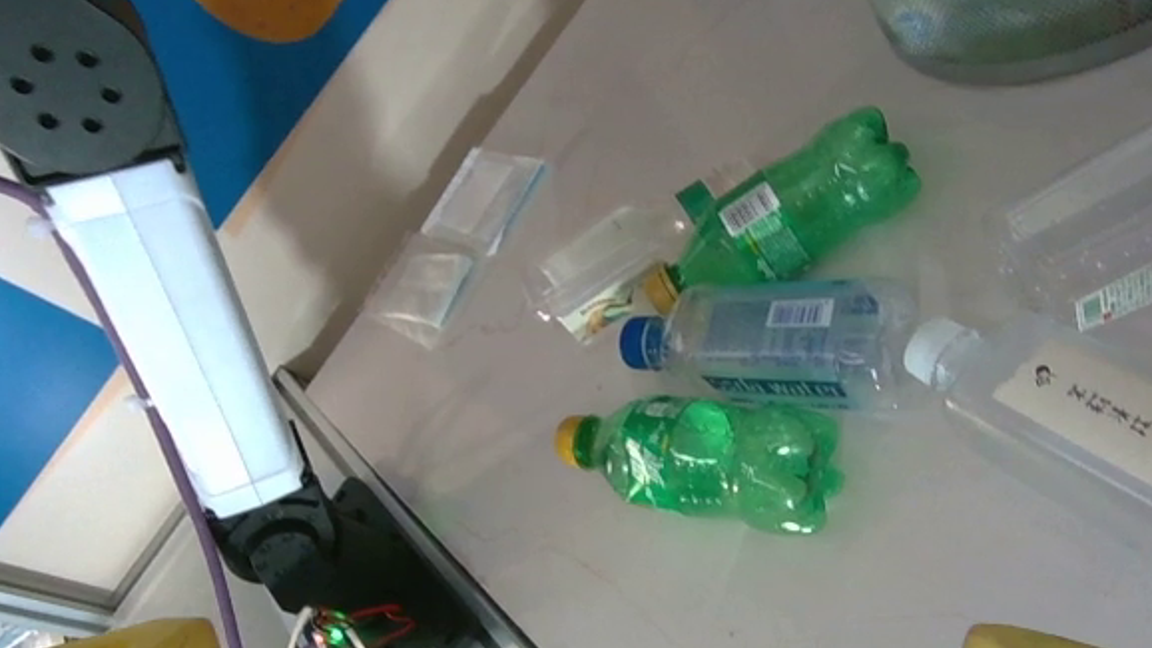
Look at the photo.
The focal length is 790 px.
**Question:** Would shifting the green bottle near <726, 461> a little to the right in the picture bring it closer to the white-capped bottle near <1061, 401> there?
Options: no | yes
**Answer:** yes

**Question:** Say the white-capped bottle near <1061, 401> is blown leftward. Does it drift toward the edge or the middle of the image?
Options: the middle | the edge
**Answer:** the middle

